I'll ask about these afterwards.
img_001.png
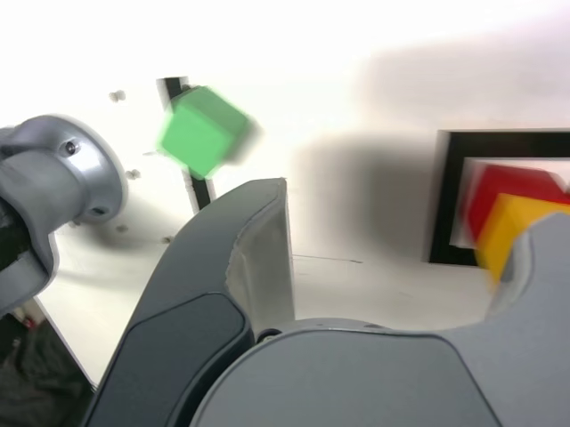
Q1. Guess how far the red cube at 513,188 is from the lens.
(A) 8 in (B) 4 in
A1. A

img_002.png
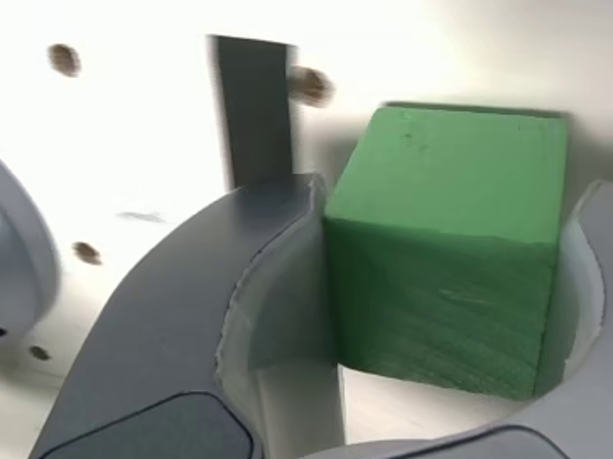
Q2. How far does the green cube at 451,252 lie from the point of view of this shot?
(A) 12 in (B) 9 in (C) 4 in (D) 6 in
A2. C

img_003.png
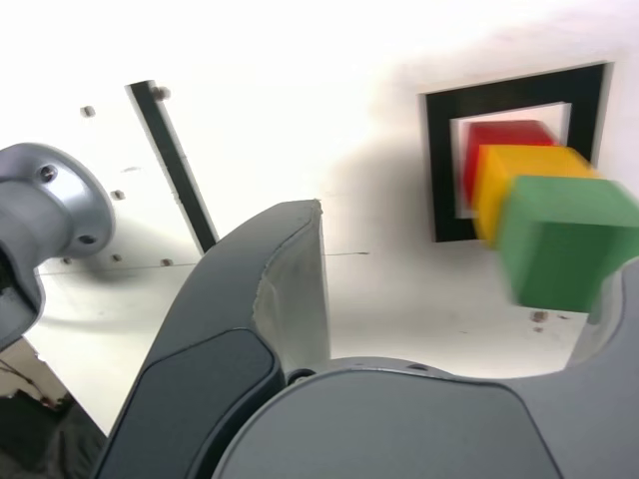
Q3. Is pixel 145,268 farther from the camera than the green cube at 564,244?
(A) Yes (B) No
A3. A

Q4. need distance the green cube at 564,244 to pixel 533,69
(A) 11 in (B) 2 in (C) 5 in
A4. C

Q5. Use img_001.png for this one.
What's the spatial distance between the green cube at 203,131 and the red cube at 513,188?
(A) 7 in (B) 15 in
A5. A

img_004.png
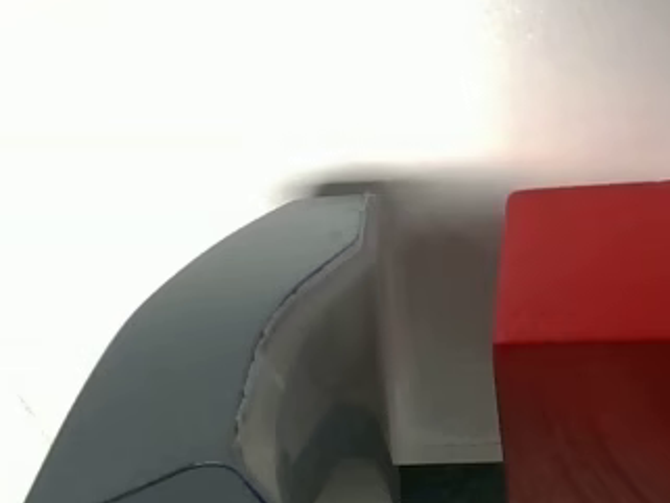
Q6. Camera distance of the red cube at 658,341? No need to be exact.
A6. 4 in

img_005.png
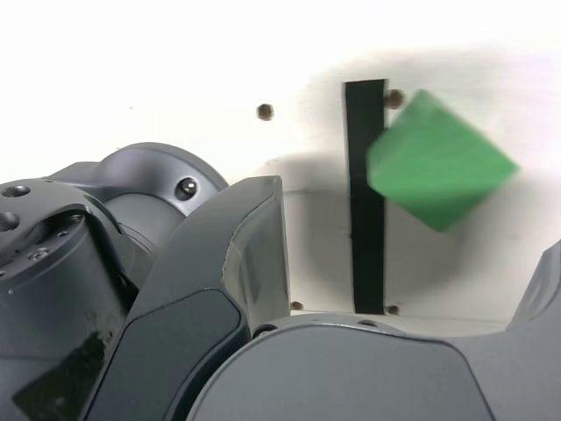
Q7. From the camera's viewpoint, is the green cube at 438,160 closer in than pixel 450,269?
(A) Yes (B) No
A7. A

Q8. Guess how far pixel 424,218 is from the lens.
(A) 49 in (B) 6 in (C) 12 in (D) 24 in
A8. B

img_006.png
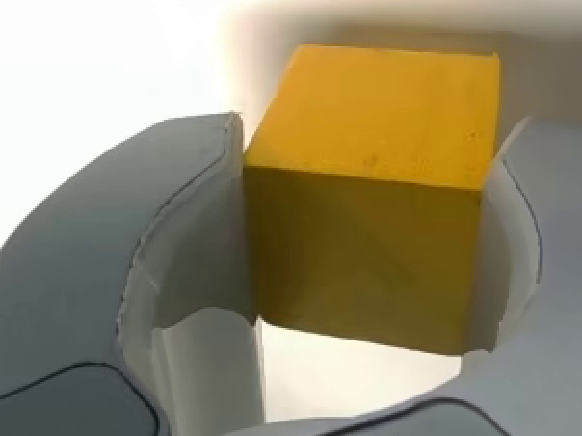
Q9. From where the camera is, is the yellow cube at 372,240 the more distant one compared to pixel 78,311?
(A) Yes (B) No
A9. A

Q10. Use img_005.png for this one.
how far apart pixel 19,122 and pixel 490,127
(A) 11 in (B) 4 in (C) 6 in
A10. A

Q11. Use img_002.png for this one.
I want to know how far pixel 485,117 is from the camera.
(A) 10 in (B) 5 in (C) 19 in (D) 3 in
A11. B

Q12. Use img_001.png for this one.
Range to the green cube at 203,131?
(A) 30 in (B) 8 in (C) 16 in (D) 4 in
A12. B

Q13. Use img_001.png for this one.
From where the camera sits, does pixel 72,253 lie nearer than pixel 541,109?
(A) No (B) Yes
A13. A

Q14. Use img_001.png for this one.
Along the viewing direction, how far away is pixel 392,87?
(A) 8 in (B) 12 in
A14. A

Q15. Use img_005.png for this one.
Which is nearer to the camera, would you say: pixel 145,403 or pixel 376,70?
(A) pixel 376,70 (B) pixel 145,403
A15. B

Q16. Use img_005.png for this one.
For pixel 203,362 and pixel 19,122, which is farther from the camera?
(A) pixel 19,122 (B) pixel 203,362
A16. A

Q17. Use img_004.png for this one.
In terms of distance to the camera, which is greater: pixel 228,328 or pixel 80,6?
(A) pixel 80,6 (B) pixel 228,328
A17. A

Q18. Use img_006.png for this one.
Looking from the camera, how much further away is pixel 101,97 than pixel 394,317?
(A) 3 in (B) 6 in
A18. A

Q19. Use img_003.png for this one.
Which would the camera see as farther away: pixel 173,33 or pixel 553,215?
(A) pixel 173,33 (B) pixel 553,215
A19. A

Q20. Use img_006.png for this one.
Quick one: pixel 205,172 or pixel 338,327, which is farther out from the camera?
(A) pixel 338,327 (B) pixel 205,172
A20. A

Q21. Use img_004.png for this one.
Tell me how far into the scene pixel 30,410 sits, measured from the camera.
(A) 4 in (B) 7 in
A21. B

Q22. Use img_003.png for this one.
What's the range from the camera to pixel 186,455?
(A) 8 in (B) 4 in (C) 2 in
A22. C

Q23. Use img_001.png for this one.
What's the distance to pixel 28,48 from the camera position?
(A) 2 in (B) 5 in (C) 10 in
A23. C

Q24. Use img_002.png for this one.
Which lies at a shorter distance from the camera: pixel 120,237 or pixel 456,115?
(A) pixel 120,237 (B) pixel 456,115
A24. B

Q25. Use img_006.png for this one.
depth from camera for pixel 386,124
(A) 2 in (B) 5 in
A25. B

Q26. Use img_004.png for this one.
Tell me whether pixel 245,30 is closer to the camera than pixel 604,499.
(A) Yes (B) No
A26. B

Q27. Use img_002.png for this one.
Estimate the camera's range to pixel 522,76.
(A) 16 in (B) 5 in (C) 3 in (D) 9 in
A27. B

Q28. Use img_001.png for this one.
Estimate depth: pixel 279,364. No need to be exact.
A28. 2 in

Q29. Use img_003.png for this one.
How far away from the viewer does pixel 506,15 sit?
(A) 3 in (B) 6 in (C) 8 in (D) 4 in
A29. C

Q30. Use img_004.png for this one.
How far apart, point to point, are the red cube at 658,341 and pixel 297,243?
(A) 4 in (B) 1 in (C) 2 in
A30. C

